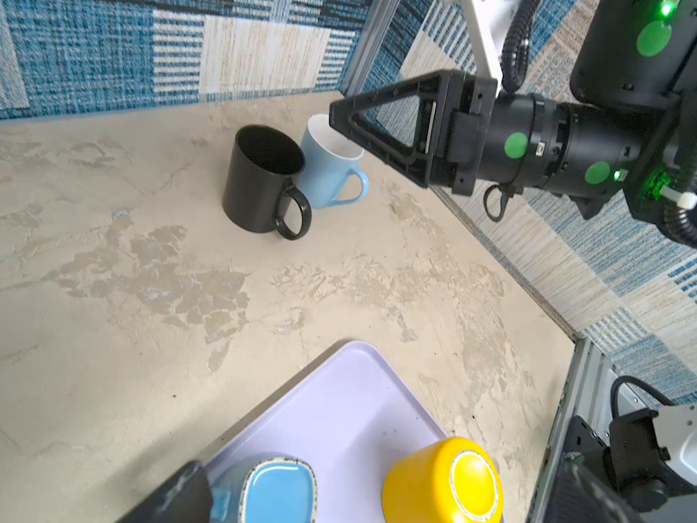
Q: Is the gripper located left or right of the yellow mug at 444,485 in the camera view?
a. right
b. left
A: b. left
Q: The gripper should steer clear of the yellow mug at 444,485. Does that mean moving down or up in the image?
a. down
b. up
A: b. up
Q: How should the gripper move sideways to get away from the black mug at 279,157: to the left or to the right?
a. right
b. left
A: a. right
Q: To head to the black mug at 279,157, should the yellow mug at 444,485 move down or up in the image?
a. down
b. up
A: b. up
